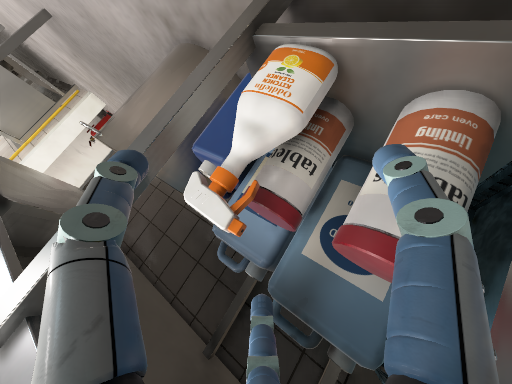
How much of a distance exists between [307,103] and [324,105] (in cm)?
9.3

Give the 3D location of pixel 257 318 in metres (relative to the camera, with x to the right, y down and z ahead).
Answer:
(0.001, 0.092, 0.147)

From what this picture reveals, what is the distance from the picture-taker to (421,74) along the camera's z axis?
0.23m

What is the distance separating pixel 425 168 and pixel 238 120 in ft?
0.74

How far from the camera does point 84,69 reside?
5.163ft

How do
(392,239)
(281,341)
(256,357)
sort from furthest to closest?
1. (281,341)
2. (392,239)
3. (256,357)

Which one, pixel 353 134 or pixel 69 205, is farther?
pixel 69 205

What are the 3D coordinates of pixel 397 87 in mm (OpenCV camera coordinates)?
(183, -135, 261)

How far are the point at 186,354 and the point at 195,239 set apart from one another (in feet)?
1.54

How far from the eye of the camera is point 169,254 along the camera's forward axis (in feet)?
3.44

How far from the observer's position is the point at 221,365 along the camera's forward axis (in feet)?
2.46

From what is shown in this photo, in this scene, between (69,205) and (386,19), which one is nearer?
(386,19)

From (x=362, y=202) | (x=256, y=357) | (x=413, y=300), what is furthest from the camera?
(x=362, y=202)

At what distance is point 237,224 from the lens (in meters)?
0.22

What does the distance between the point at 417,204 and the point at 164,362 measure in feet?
2.66

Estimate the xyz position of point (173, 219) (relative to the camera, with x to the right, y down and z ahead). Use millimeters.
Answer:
(-464, 155, 1136)

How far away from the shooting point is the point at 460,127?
20.9 cm

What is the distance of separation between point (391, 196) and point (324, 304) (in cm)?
30.2

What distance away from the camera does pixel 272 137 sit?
0.830ft

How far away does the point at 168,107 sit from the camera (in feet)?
0.90

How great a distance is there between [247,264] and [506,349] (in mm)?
399

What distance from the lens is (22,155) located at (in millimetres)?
2128

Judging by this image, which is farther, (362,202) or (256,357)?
(362,202)
